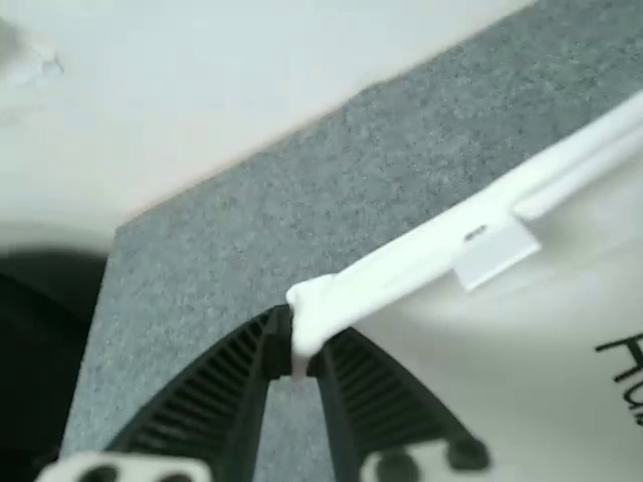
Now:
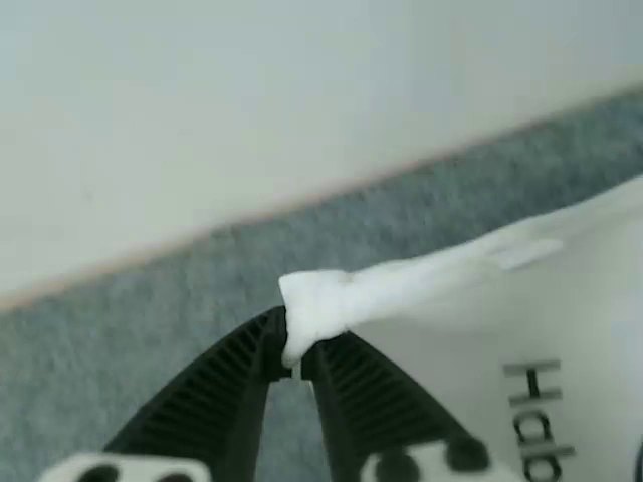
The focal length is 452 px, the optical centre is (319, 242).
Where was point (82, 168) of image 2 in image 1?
[309, 46]
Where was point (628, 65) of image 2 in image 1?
out of view
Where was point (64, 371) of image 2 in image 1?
[295, 178]
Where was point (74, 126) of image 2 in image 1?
[310, 16]
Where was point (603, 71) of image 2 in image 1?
out of view
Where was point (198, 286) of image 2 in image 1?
[371, 123]
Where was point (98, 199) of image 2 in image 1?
[314, 69]
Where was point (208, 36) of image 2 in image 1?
out of view
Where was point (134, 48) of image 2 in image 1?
out of view
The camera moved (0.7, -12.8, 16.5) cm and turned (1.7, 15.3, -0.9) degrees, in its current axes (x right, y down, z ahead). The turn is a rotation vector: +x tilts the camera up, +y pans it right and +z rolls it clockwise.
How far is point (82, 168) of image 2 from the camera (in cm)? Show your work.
Match in image 1: (309, 46)
Lens distortion: small
Without the rotation = (309, 46) rotated by (-1.7, -15.3, 0.9) degrees = (189, 53)
Shift in y = 53 - 168 = -115 px
Pixels from centre = 53 - 242 = -189 px
Depth = (focal length * move down - pixels from centre * move ahead) / shift = (452 * (-12.8) - (-189) * 16.5) / (-115) = (-5785.6 - (-3118.5)) / (-115) = -2667.1 / (-115) = 23.2 cm
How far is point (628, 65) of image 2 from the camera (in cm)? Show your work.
Match in image 1: out of view, so can't triangulate
Estimated depth ≈ 24.2 cm
